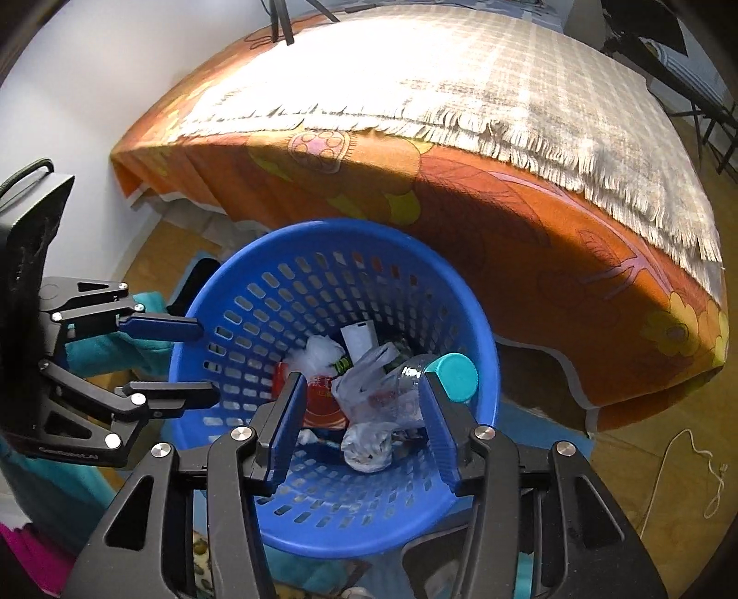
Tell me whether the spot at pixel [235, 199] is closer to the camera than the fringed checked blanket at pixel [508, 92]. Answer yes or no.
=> no
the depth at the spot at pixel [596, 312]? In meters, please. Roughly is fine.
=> It's 0.15 meters away.
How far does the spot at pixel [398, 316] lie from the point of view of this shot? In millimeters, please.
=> Estimated at 328 millimeters.
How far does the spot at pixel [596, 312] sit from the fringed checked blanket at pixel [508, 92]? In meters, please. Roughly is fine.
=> Around 0.19 meters.
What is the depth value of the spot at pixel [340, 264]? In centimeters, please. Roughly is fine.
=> The camera is 26 centimeters from the spot at pixel [340, 264].
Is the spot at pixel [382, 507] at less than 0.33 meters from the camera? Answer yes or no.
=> yes
